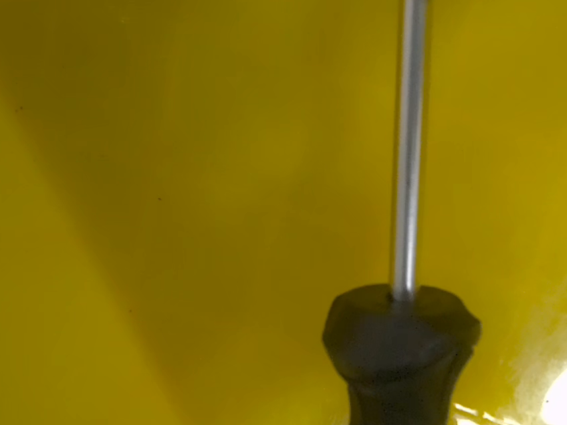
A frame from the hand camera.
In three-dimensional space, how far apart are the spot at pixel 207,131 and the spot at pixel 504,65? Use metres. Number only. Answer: 0.073
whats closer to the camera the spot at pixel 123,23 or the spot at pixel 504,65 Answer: spot at pixel 504,65
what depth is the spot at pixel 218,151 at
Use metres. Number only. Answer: 0.120
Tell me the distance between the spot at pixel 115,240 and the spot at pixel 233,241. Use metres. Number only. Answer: 0.030
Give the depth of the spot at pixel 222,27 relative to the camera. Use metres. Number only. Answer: 0.114
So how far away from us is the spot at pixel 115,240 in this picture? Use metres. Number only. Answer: 0.131
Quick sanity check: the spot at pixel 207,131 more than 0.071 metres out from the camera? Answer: Yep.
